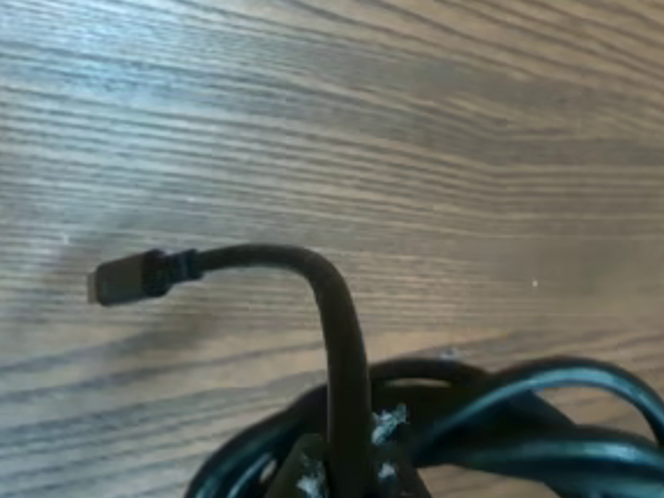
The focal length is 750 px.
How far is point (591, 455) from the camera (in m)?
0.114
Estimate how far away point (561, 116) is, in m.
0.328
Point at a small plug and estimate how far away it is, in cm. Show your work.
Position in the image: (137, 277)
Opposite edges: (89, 290), (194, 263)
Apparent size = √((194 - 89)² + (290 - 263)²) = 108 px
Physical size ≈ 3.5 cm
Distance from the camera = focal length · physical size / apparent size = 750 · 3.5 / 108 = 24.3 cm
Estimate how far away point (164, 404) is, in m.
0.262
